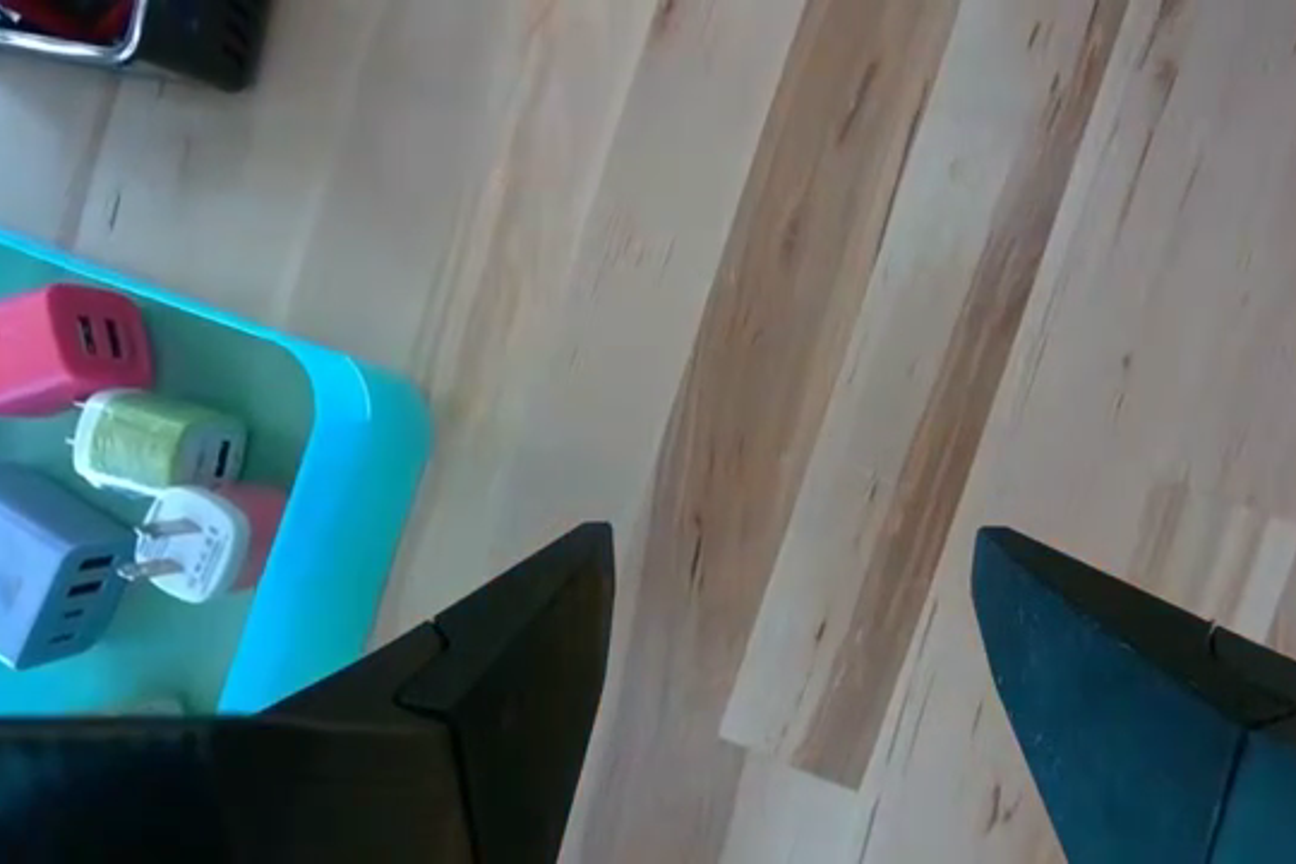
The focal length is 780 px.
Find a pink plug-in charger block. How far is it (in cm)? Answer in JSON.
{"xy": [49, 349], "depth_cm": 23.2}
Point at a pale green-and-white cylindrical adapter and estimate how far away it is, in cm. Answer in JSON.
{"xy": [157, 442], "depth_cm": 23.0}
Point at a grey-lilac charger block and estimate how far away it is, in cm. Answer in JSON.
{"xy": [27, 570], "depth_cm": 23.8}
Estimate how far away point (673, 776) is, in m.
0.23
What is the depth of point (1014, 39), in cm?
22.2
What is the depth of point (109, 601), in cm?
26.0
